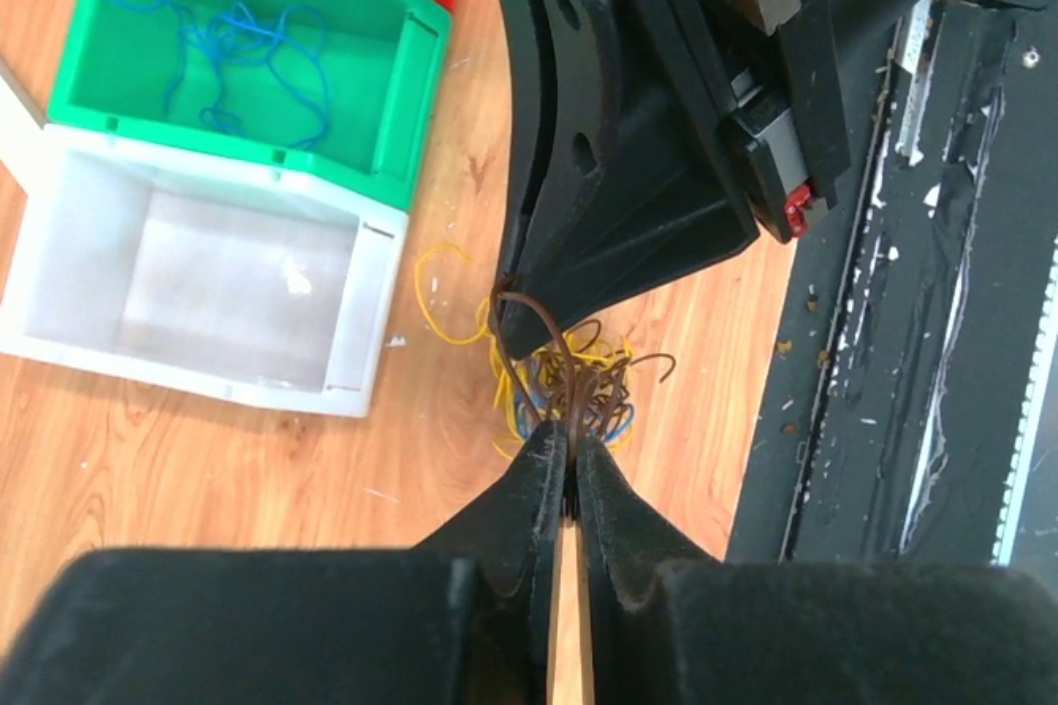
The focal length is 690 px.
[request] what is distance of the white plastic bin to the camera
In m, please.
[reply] 0.421
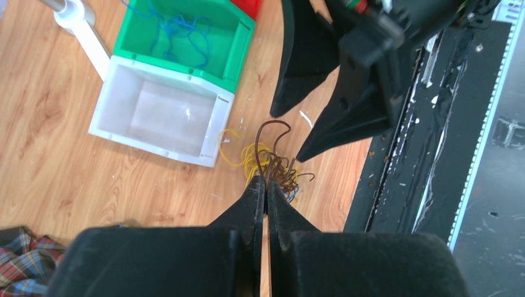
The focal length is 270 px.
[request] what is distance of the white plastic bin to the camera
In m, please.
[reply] 0.457
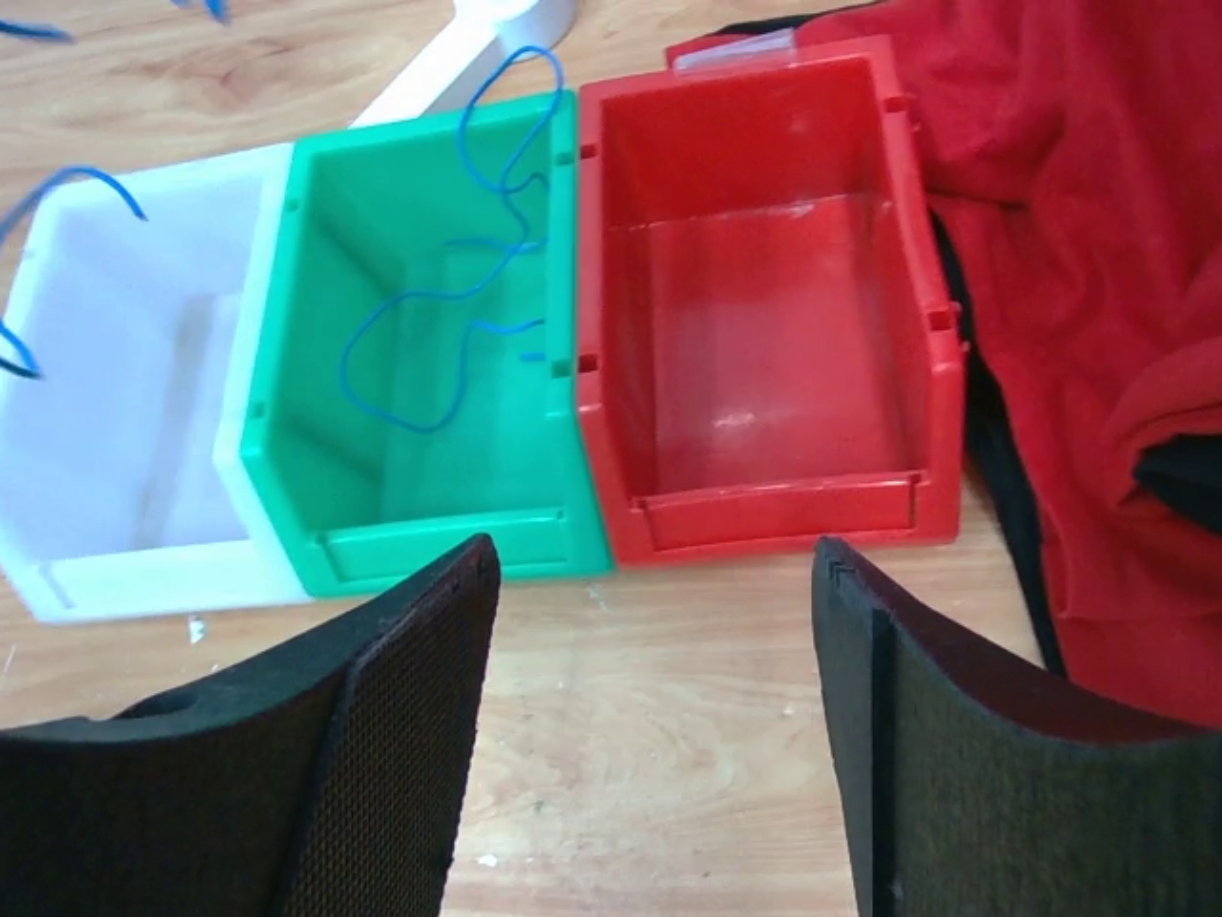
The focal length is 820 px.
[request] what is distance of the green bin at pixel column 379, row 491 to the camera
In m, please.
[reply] 0.351
